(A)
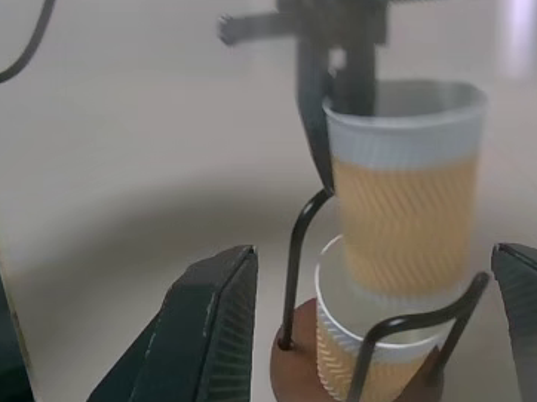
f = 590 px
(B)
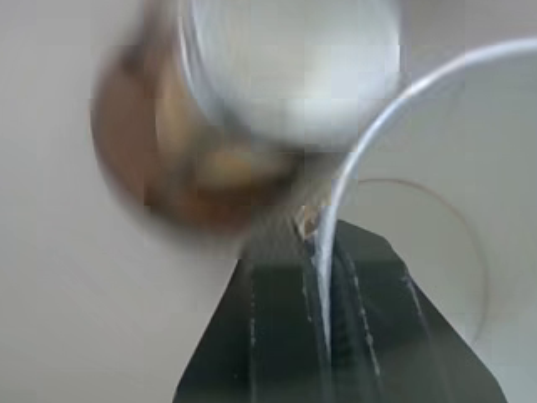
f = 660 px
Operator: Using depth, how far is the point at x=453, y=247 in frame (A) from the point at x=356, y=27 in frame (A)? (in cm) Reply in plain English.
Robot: About 10.0 cm.
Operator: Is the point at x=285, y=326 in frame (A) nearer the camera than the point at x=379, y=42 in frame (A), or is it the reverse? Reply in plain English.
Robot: The point at x=379, y=42 in frame (A) is closer.
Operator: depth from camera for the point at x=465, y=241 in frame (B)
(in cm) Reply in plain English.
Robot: Estimated at 14.5 cm.
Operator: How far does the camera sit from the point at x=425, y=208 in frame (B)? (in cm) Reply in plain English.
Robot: 14.7 cm, roughly.
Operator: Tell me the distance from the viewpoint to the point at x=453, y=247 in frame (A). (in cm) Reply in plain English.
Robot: Depth: 24.4 cm.
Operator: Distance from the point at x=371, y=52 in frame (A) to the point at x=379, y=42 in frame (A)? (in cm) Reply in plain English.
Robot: About 0.5 cm apart.
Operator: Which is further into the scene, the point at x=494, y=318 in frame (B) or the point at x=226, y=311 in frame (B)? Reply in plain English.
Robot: The farther one is the point at x=494, y=318 in frame (B).
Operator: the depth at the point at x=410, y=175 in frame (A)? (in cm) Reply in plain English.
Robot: 22.0 cm, roughly.
